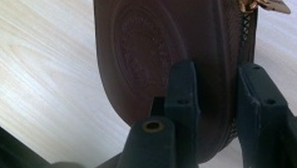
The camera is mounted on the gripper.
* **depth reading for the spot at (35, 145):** 26.4 cm.
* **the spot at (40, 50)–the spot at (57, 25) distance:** 2.7 cm.
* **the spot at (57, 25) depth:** 23.5 cm.
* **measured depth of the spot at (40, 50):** 24.4 cm.
